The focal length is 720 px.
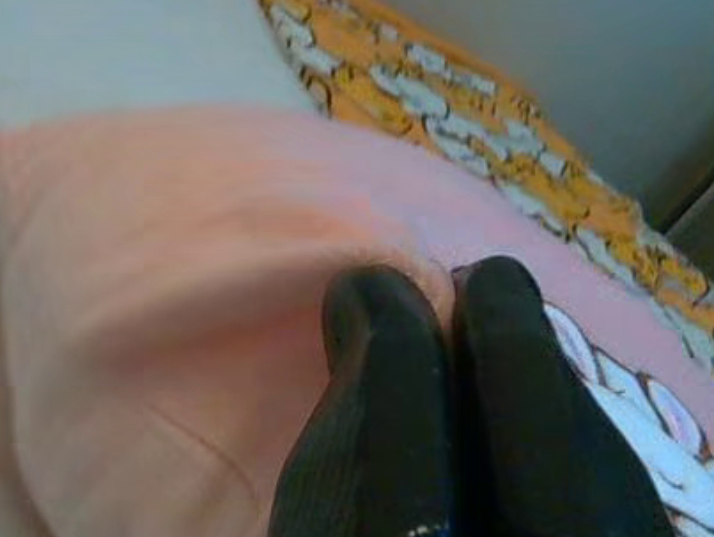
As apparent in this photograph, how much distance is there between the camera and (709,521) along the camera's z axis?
0.365ft

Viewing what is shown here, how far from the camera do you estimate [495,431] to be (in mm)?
67

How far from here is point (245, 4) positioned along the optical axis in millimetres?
930

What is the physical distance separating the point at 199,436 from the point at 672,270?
3.641 feet

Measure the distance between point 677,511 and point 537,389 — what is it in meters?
0.05

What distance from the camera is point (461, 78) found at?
130.8 centimetres

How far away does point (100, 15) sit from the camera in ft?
2.15

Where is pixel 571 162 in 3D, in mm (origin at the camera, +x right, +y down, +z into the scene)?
(390, -194, 1301)

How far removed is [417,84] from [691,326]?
1.711 ft

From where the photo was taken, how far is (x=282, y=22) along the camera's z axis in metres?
0.93

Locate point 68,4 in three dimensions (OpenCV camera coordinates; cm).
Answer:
(-25.6, -23.4, 63.6)

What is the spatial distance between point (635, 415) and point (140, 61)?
0.60 metres

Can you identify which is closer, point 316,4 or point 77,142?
point 77,142

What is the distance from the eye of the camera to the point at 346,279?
10.0 centimetres

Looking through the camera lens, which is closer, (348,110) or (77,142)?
(77,142)

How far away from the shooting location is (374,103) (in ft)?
2.97

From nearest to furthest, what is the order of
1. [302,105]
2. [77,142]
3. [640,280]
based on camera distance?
[77,142]
[302,105]
[640,280]

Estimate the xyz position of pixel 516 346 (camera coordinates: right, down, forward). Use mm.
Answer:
(17, 8, 77)

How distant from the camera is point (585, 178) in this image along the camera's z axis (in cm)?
127.9

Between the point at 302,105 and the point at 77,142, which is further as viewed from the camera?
the point at 302,105

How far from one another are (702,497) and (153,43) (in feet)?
2.17

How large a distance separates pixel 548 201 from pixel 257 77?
1.523ft

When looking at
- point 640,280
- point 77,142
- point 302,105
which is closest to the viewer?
point 77,142
